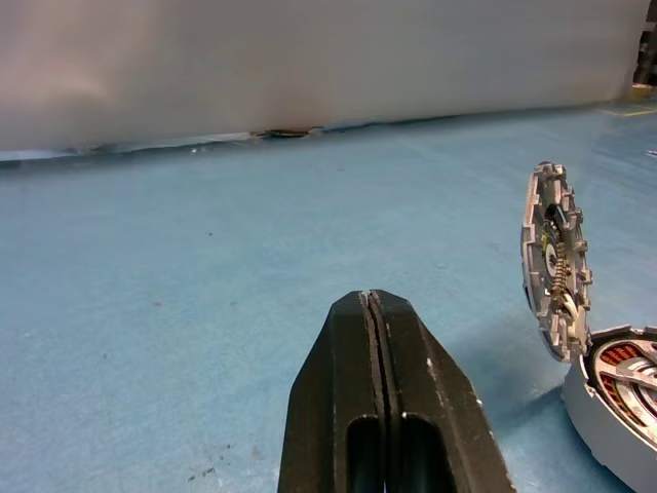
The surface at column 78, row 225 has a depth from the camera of 0.329 m.
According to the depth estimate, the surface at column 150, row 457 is 0.175 m from the camera.
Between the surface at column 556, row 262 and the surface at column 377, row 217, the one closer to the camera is the surface at column 556, row 262.
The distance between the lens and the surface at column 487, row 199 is 0.435 m.
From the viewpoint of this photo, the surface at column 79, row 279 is 0.272 m away.
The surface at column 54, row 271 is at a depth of 0.277 m.
